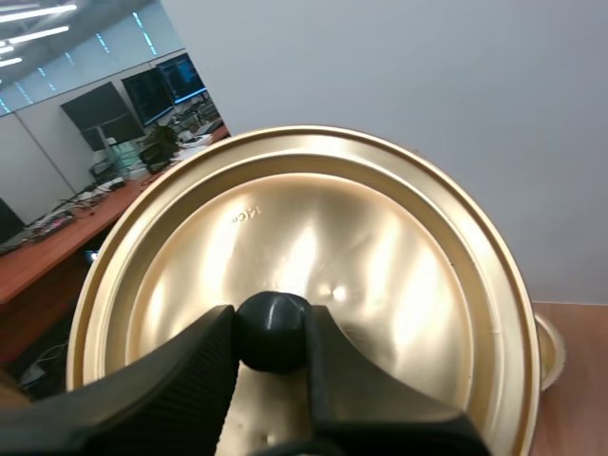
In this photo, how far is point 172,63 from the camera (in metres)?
3.396

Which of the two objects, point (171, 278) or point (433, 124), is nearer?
point (171, 278)

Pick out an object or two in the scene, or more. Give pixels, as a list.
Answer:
- gold lid (399, 285)

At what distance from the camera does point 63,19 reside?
298.5cm

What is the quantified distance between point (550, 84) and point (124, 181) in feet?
8.422

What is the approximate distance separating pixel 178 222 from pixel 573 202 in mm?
515

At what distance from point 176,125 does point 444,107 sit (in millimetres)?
3206

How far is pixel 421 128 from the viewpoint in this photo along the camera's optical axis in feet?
1.617

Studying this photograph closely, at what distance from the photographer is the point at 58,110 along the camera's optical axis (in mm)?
2500

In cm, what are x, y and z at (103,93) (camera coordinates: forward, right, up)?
(242.1, -137.4, 88.4)

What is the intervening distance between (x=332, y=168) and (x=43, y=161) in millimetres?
2892

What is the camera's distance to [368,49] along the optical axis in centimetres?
45.3

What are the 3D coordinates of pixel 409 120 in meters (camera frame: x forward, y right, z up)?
(0.492, 0.132, 0.143)

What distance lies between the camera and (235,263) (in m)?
0.153

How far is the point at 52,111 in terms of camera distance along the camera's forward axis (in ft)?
8.114

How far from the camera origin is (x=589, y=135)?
0.425 metres

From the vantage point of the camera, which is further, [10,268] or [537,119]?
[10,268]

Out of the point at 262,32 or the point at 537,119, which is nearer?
the point at 537,119
